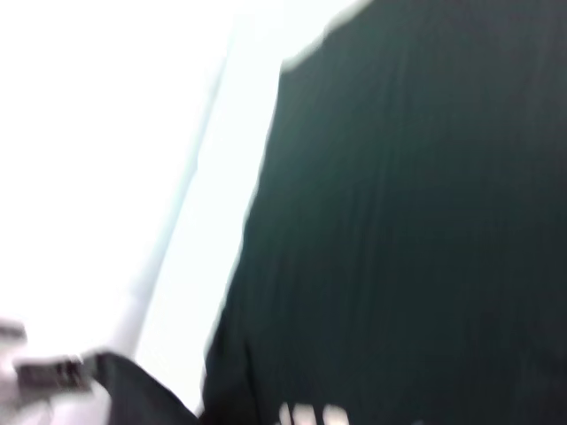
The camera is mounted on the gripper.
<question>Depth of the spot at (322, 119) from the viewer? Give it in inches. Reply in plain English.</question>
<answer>Looks like 24.5 in.</answer>
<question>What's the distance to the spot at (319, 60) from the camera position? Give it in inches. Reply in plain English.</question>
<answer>27.3 in or so.</answer>
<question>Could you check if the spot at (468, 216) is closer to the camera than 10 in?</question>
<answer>No.</answer>
